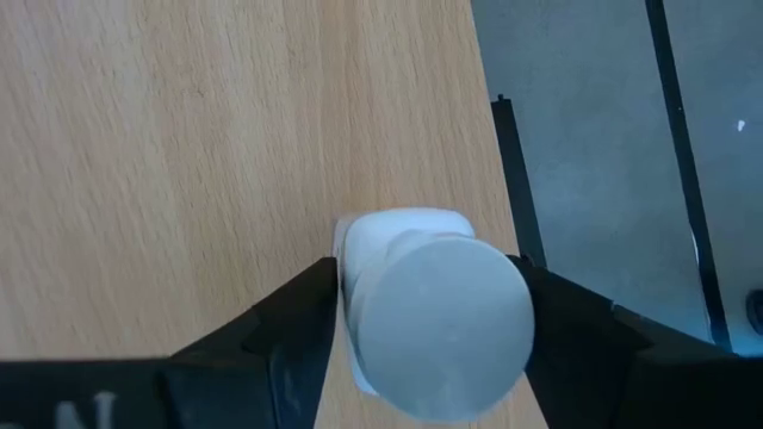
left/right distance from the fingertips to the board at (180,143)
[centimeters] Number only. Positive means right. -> -9
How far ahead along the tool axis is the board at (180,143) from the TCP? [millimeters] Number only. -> 47
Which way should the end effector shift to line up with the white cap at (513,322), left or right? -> right
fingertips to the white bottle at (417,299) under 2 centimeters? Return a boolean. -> false
